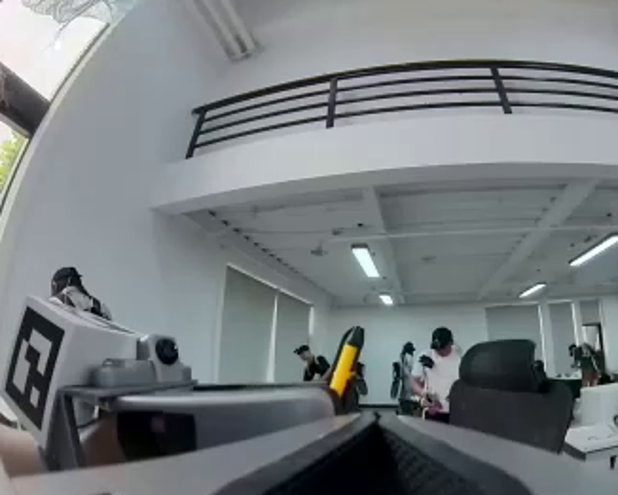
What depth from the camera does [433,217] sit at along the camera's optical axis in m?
2.99

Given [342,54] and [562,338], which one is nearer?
[342,54]

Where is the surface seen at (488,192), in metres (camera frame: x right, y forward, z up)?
(1.673, 2.374, 0.571)

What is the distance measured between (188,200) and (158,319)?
1126 millimetres

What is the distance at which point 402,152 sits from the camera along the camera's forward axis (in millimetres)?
1947

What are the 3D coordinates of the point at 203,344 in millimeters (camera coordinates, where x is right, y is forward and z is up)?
(-1214, 3172, -1052)

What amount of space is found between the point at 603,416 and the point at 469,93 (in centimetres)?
445.0

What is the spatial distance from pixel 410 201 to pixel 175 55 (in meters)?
2.97

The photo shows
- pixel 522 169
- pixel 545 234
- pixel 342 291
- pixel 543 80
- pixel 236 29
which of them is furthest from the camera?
pixel 342 291

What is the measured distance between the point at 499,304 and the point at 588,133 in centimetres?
345.0

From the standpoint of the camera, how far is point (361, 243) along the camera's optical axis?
327.2 cm

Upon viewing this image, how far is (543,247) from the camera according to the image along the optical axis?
3169 millimetres

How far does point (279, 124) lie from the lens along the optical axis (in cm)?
269.7

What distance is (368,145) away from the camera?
2067mm

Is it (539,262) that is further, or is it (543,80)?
(539,262)

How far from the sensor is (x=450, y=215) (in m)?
2.89

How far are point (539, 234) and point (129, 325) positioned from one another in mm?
4287

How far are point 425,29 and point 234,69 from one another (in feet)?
7.62

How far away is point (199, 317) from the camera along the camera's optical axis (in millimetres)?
3177

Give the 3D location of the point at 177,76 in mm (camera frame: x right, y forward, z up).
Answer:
(-1482, 2915, 1817)

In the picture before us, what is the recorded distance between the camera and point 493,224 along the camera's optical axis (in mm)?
2909

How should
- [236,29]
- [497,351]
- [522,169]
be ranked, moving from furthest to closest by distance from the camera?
1. [236,29]
2. [522,169]
3. [497,351]

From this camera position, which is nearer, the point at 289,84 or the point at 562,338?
the point at 289,84
